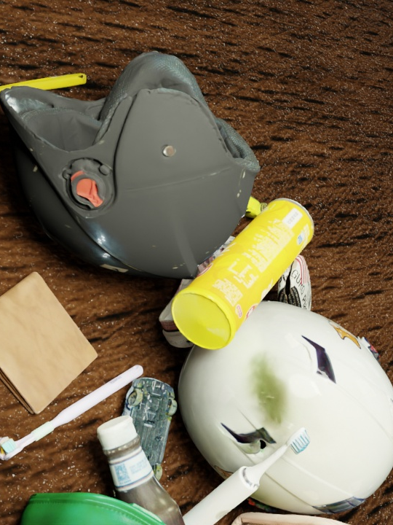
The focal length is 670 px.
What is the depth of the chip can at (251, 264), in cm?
73.4
